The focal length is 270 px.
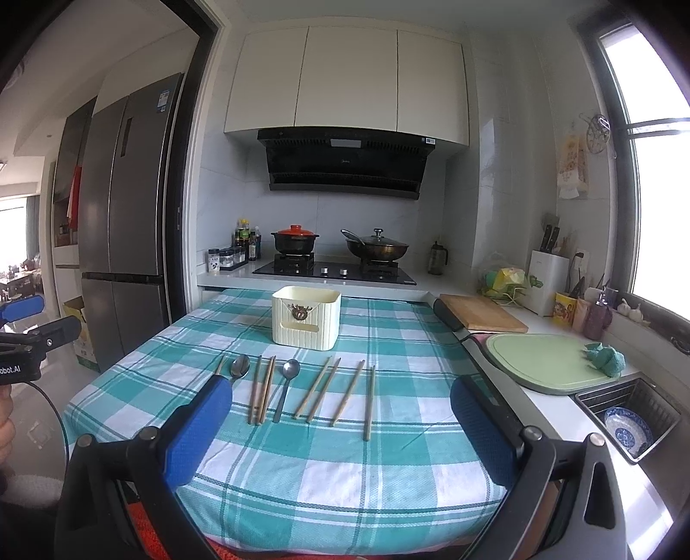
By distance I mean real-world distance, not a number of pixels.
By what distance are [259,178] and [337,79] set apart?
79.5 centimetres

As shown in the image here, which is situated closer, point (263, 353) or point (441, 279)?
point (263, 353)

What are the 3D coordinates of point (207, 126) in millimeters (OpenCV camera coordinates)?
(-616, -798, 928)

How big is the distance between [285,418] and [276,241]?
107.3 centimetres

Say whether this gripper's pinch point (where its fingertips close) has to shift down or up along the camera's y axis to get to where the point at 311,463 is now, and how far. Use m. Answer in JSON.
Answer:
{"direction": "down", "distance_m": 0.194}

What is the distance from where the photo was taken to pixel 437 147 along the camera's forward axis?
1214mm

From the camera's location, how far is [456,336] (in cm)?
74.1

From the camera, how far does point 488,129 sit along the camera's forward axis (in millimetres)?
934

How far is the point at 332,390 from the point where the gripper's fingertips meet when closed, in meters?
0.395

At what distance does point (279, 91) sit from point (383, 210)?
36.86 inches

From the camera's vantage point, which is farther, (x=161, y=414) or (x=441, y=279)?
(x=441, y=279)

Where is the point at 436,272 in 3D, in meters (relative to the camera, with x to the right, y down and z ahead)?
(0.571, -0.154, 1.497)

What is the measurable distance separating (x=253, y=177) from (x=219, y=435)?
157.5cm

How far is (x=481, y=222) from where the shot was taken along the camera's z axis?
1066 millimetres

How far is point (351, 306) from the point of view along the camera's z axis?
1004 mm

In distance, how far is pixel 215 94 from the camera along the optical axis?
89.7cm

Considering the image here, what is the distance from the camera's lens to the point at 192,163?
2.955ft

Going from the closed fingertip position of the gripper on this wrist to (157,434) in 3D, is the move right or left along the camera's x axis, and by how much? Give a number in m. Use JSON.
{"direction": "left", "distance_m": 0.062}

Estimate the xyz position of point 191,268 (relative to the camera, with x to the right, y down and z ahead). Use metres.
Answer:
(-0.663, -0.131, 1.048)

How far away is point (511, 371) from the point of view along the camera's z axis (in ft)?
1.405

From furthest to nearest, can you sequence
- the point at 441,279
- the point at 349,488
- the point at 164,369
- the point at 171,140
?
1. the point at 441,279
2. the point at 171,140
3. the point at 164,369
4. the point at 349,488

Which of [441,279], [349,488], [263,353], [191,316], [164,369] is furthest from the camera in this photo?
[441,279]

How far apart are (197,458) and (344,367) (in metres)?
0.526

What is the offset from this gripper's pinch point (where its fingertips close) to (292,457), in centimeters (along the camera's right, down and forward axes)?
(-6.8, 19.0, 19.3)

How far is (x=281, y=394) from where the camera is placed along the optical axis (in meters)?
0.466

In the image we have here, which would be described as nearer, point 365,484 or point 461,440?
point 365,484

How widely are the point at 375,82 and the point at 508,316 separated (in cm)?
123.4
